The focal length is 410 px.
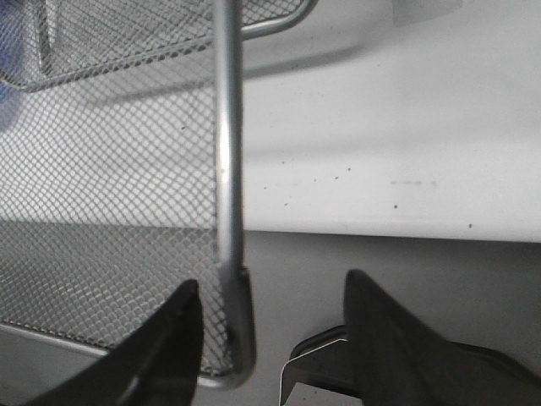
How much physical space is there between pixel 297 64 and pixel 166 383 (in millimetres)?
165

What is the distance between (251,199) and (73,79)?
0.168 meters

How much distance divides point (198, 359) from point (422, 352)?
0.193 ft

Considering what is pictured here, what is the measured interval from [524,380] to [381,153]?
0.134 metres

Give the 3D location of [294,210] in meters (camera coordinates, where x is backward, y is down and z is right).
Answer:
(-0.211, 0.008, 0.011)

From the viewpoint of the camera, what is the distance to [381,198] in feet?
0.617

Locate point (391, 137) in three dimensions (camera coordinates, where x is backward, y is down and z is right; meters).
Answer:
(-0.187, -0.025, 0.053)

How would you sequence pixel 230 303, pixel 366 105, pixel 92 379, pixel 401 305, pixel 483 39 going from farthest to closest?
pixel 366 105
pixel 483 39
pixel 230 303
pixel 401 305
pixel 92 379

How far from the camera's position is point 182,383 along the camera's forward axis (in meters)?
0.100

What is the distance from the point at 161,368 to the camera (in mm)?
91

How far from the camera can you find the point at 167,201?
255mm

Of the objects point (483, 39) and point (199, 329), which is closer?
point (199, 329)

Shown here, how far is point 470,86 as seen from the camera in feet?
0.561

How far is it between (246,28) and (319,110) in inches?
2.45

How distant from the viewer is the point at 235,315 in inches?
5.69

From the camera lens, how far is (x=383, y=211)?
0.188m

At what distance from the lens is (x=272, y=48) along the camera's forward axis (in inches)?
8.67

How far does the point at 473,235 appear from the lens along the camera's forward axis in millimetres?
170

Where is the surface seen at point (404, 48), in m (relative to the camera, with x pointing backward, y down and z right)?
(-0.185, -0.065, 0.058)

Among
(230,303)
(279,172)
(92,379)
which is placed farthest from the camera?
(279,172)

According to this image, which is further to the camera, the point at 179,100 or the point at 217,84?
the point at 179,100
